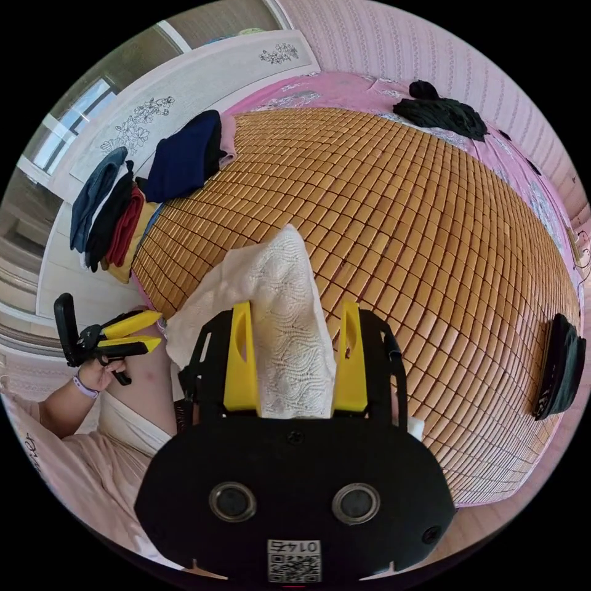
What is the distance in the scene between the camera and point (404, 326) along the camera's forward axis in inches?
8.06

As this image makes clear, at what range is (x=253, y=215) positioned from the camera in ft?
0.98

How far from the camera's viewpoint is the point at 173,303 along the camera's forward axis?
308mm

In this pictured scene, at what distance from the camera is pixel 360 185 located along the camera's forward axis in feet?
0.87

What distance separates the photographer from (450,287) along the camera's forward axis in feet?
0.66

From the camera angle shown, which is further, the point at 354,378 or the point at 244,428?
the point at 354,378

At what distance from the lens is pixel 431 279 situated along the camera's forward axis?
21.0cm

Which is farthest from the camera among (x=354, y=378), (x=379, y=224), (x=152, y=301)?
(x=152, y=301)

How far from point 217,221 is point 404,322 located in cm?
38.1

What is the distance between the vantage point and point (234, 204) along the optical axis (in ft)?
1.06

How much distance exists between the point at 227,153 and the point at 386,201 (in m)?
0.40

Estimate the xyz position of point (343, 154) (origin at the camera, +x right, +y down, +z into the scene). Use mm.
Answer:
(102, -317, 291)

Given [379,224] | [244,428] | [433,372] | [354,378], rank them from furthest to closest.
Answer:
[379,224], [433,372], [354,378], [244,428]

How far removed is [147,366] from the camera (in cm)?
29.4

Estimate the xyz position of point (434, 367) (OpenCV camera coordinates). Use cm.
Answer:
(19.0, 9.0, 18.4)

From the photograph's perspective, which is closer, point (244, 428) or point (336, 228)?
point (244, 428)

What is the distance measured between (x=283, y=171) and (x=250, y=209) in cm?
11.6

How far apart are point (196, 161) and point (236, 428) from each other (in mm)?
523

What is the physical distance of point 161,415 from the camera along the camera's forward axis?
263 mm

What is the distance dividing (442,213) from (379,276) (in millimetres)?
190

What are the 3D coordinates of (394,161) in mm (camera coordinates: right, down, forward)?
(211, -297, 263)

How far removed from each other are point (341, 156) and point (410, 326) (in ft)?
1.18

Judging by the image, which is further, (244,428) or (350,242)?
(350,242)
